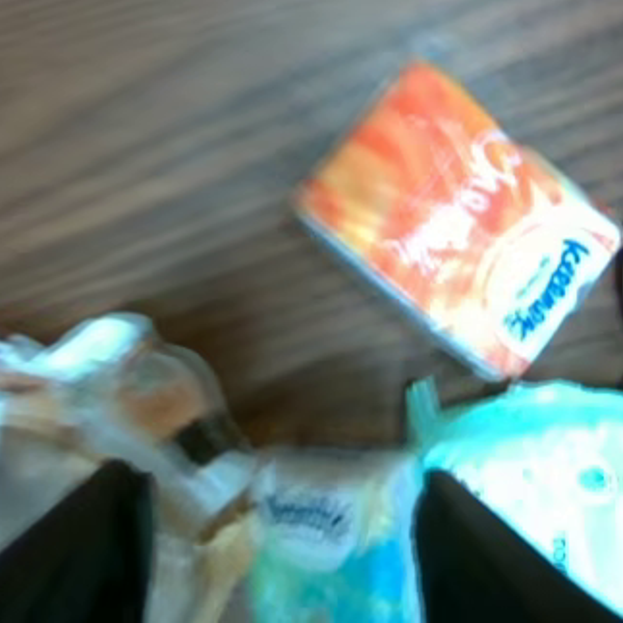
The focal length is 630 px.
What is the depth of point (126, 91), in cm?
19.3
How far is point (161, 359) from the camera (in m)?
0.160
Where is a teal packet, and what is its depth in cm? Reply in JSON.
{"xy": [573, 456], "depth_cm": 17.0}
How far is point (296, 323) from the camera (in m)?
0.195
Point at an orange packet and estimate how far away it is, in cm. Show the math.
Position in the image: (444, 209)
Edges: (353, 129), (566, 313)
Size in the image = √((566 − 353)² + (313 − 129)²) = 281 px
Physical size ≈ 7.3 cm
Distance from the camera = focal length × physical size ÷ size in the image = 630 × 7.3 ÷ 281 = 16.4 cm
